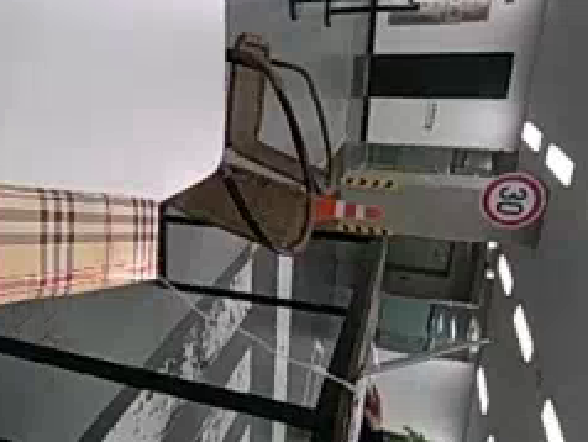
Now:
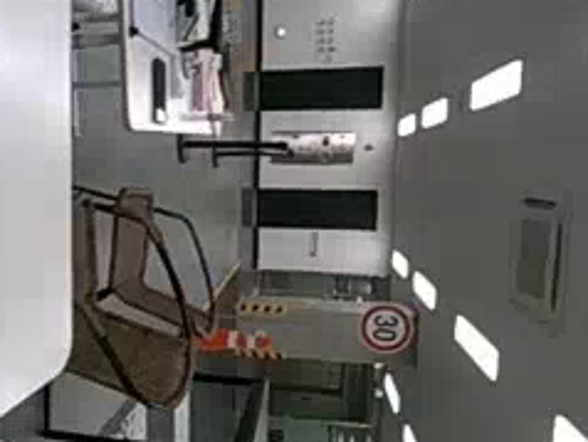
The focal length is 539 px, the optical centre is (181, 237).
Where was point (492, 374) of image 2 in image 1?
out of view
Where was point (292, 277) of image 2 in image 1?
[404, 152]
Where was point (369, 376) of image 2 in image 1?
[480, 256]
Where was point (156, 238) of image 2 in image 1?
[278, 86]
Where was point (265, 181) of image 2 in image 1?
[381, 45]
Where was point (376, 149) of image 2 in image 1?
[520, 1]
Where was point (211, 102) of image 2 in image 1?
out of view
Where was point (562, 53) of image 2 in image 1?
out of view
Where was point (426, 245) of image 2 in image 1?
[568, 113]
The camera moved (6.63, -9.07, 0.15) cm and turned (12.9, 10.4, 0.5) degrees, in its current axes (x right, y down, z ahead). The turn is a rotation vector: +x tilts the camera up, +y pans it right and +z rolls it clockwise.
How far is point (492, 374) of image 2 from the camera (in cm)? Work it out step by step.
Same point in image 1: out of view, so can't triangulate
Depth ≈ 454.7 cm
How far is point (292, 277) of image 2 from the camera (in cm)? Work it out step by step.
Same point in image 1: (404, 152)
Lens distortion: small
With the camera's turn undone = (404, 152) rotated by (-12.9, -10.4, -0.5) degrees = (294, 274)
Shift in y = 274 − 277 = -3 px, too small to triangulate
Depth ≈ 1011.1 cm
